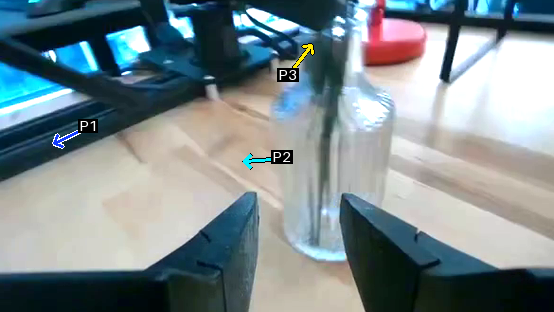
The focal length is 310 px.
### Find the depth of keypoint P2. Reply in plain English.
Roughly 0.266 metres from the viewpoint.

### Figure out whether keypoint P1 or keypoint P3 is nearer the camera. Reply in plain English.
Going with keypoint P3.

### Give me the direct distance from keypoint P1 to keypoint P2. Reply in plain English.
0.195 metres or so.

